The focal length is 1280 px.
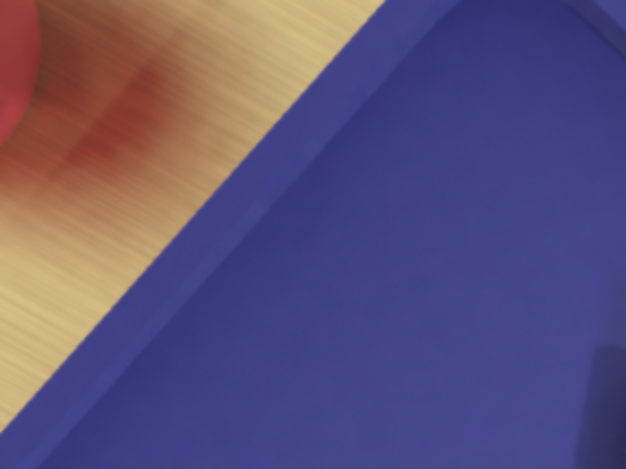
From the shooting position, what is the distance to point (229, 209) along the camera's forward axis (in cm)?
21.9

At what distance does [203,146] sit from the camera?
244 millimetres

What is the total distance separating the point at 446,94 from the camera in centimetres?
23.4

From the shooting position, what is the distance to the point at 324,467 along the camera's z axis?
0.785 ft

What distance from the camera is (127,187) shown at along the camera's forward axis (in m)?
0.25

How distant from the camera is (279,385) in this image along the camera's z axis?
0.788 ft
